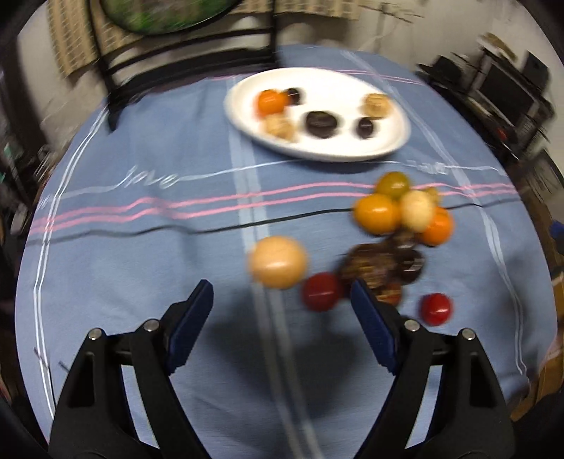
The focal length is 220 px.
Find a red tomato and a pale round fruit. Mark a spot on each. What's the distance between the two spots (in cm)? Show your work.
Red tomato: at (435, 306), depth ≈ 14.1 cm
Pale round fruit: at (277, 260), depth ≈ 15.5 cm
Offset across the image ≈ 14.2 cm
Depth offset = 15.5 - 14.1 = 1.4 cm
Distance = sqrt(offset across the image^2 + depth offset^2) = sqrt(14.2^2 + 1.4^2) = 14.3 cm
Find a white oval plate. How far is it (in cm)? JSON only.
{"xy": [331, 91], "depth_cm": 31.8}
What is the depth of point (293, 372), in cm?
13.5
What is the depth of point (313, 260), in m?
0.185
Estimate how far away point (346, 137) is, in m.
0.259
